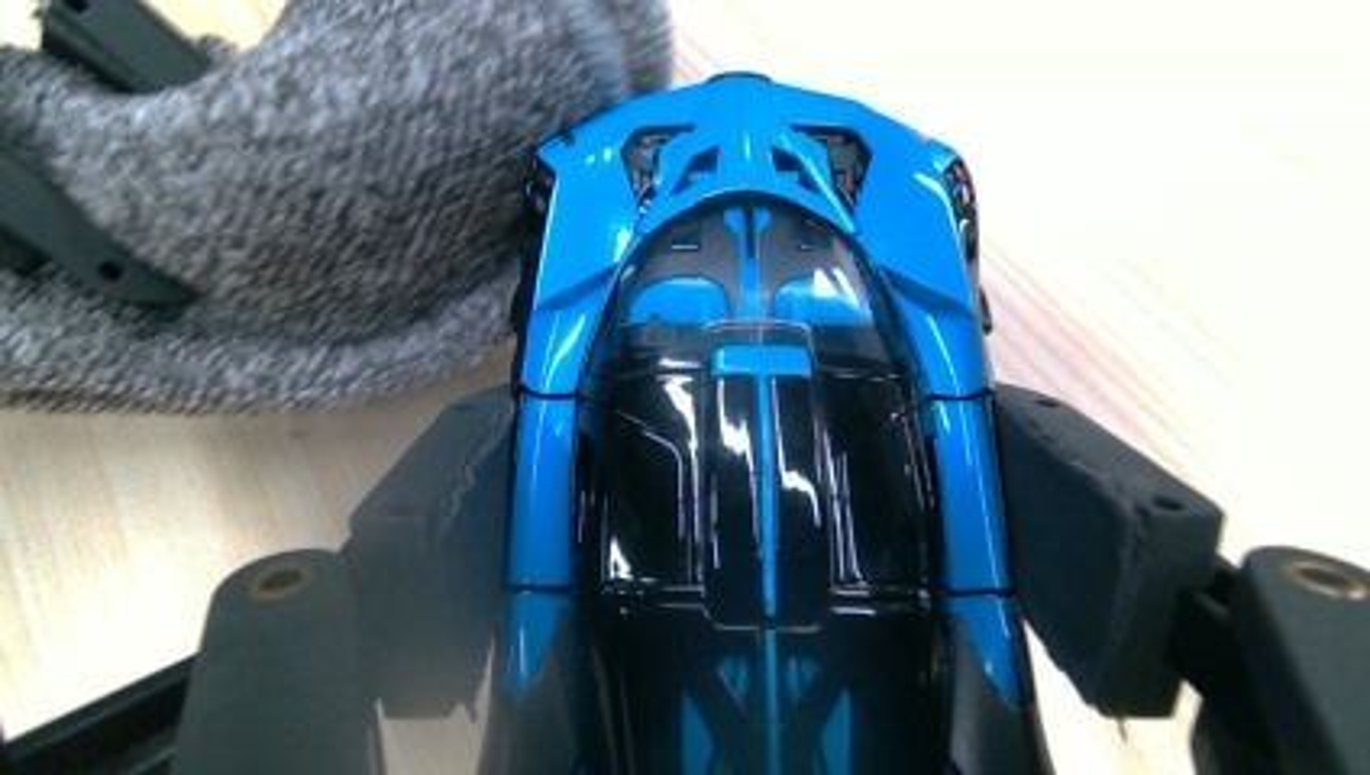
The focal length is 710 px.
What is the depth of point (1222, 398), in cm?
15.9
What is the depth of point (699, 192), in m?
0.090
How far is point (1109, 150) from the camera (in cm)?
19.4
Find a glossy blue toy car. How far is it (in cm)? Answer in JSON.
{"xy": [764, 605], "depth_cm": 7.3}
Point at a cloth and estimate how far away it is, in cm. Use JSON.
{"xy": [305, 182], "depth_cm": 10.1}
